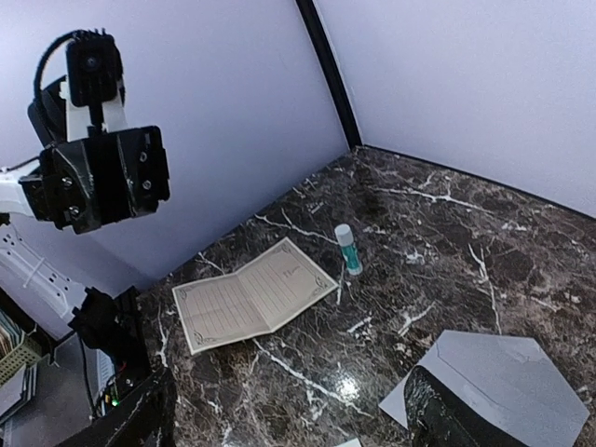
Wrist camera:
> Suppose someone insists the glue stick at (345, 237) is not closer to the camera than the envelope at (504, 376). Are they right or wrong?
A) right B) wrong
A) right
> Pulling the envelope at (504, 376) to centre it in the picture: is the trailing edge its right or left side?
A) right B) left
A) right
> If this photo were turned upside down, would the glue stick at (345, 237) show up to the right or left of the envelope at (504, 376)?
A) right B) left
A) right
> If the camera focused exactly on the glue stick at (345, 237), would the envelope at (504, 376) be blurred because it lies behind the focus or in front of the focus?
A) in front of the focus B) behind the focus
A) in front of the focus
